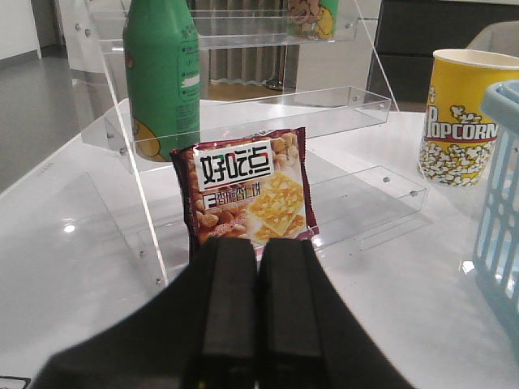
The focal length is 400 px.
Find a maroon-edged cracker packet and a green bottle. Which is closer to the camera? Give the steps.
Maroon-edged cracker packet: at (246, 188), depth ≈ 37.0 cm
Green bottle: at (159, 34), depth ≈ 33.1 cm
Depths: 33.1 < 37.0
Closer to the camera: green bottle
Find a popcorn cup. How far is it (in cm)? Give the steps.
Location: (460, 135)
Endpoints: (459, 184), (477, 51)
Size in the image = √((477 - 459)² + (184 - 51)²) = 134 px
Actual size ≈ 19.3 cm
Distance from the camera = focal length · actual size / size in the image = 400 · 19.3 / 134 = 57.6 cm
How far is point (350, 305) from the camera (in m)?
0.36
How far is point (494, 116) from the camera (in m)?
0.32
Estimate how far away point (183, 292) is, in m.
0.09
